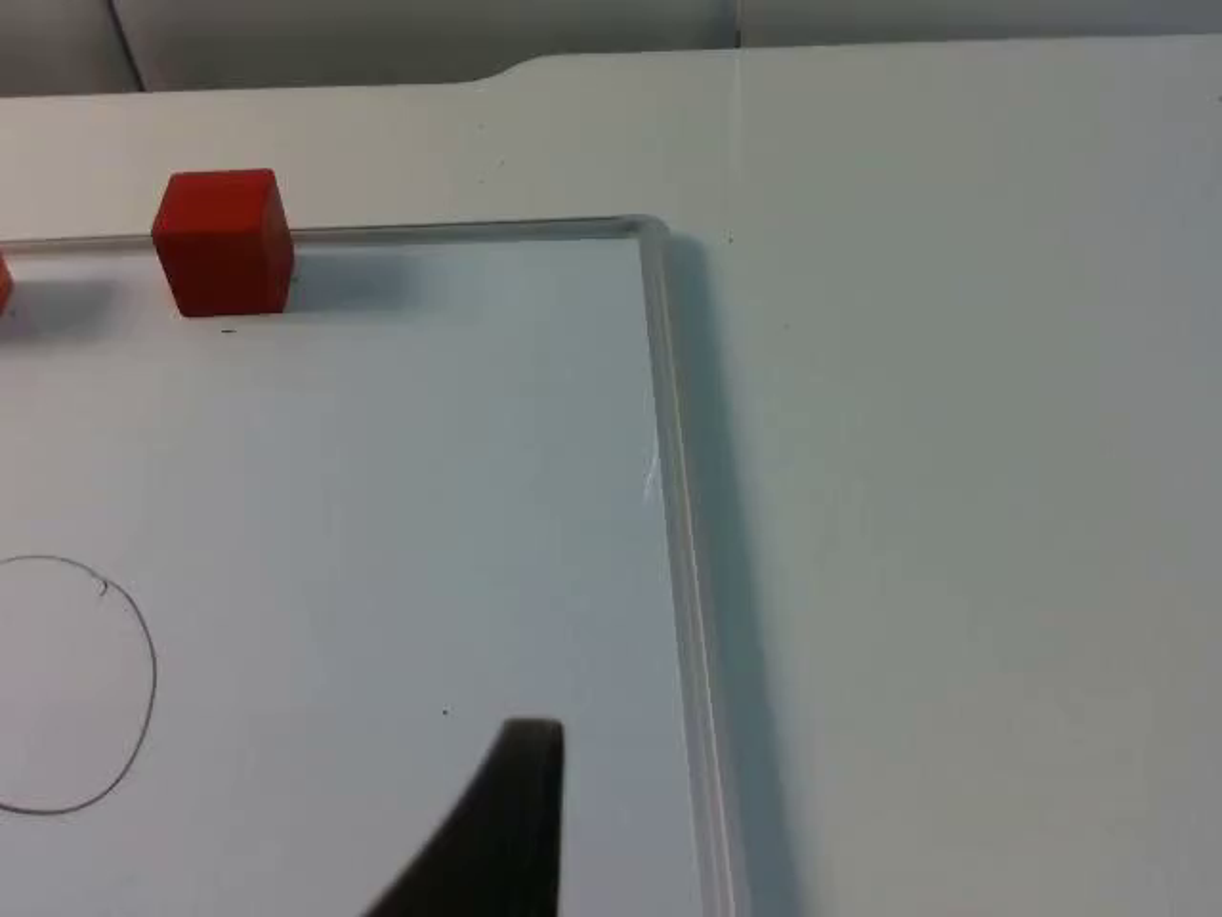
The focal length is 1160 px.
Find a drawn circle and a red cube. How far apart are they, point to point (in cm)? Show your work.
Drawn circle: pixel (79, 658), depth ≈ 44.2 cm
Red cube: pixel (222, 239), depth ≈ 53.2 cm
Difference in the image plane ≈ 17.9 cm
Depth difference = 53.2 − 44.2 = 9.0 cm
Straight-line distance = √(difference in the image plane² + depth difference²) = √(17.9² + 9.0²) = 20.0 cm
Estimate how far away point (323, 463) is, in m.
0.507
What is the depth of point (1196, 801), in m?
0.404
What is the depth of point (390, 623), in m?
0.452
